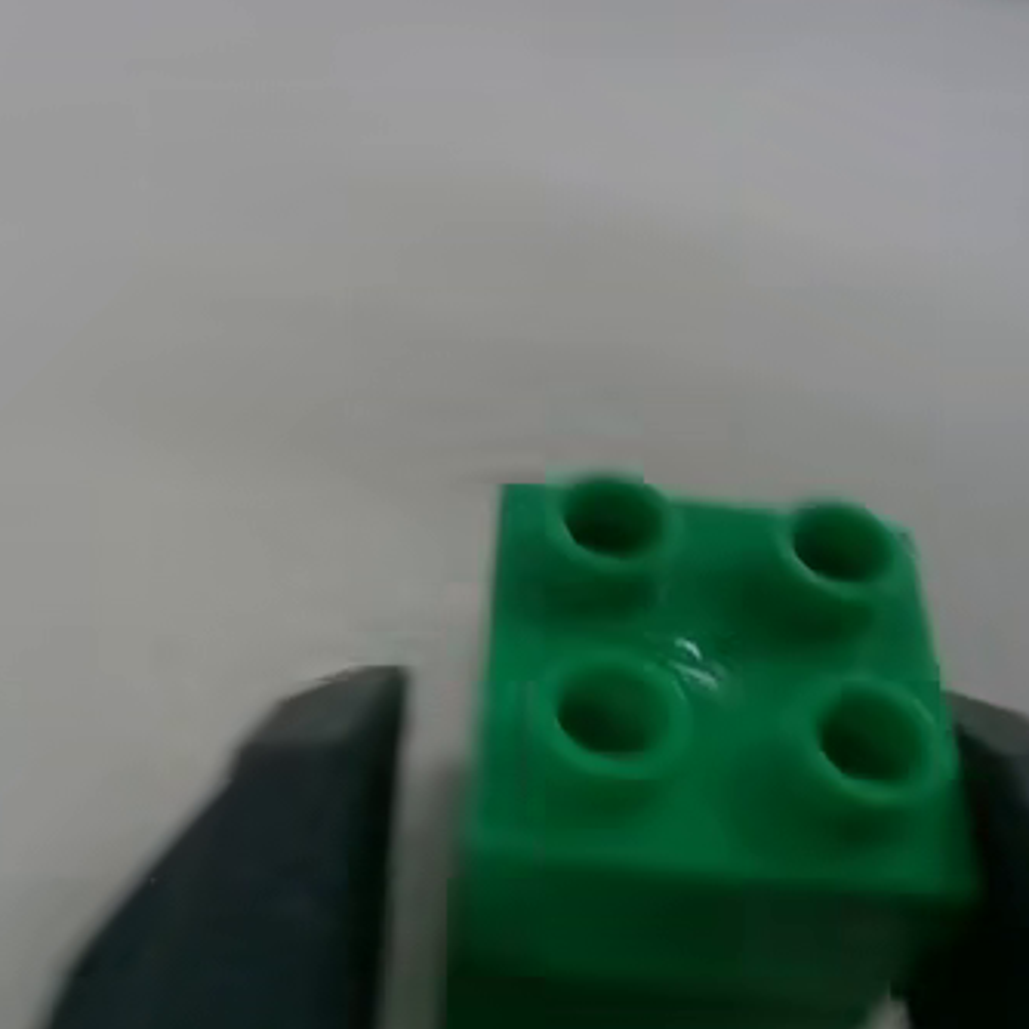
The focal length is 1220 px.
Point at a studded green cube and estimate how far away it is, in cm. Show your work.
Pixel: (700, 821)
Endpoints: (476, 769), (968, 826)
Span in the image = √((968 − 476)² + (826 − 769)²) = 495 px
True span ≈ 3.2 cm
Depth = focal length × true span / span in the image = 1220 × 3.2 / 495 = 7.9 cm
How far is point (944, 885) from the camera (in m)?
0.074
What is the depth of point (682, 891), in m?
0.075
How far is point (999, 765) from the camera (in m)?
0.080
